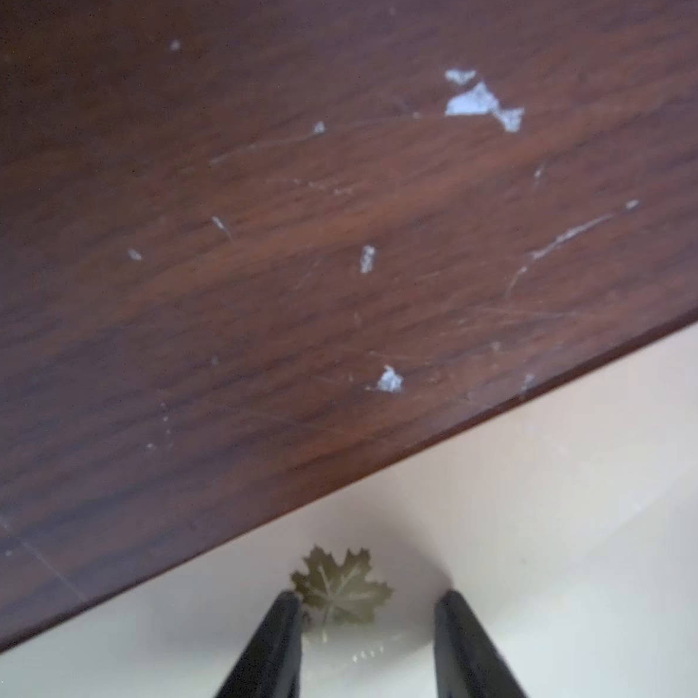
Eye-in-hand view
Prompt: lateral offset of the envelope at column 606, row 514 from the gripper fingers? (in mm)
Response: Close to 56 millimetres to the right.

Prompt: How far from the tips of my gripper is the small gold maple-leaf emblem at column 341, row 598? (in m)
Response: The small gold maple-leaf emblem at column 341, row 598 is 0.006 metres away.

